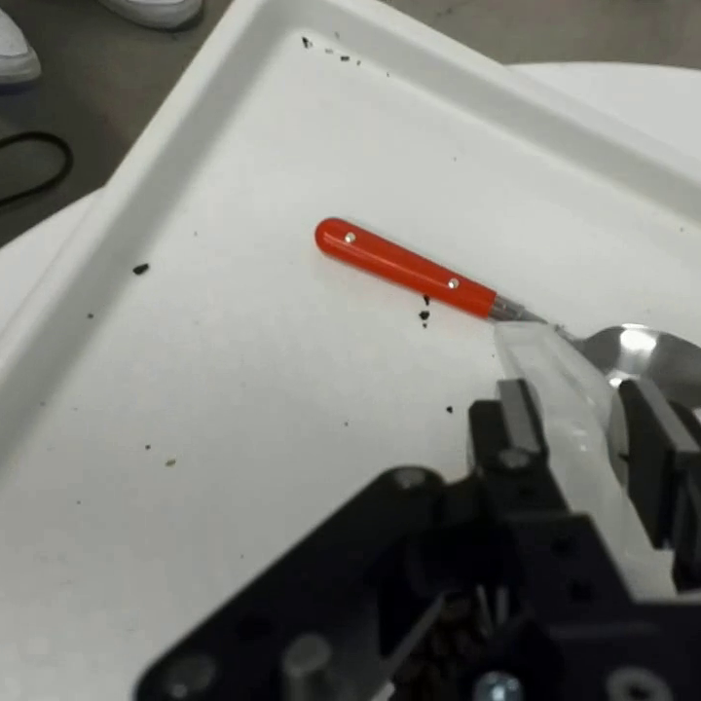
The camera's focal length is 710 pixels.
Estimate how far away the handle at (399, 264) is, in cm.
31.2
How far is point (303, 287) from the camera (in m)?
0.32
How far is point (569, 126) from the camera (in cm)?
33.1
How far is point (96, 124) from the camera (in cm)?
106.6
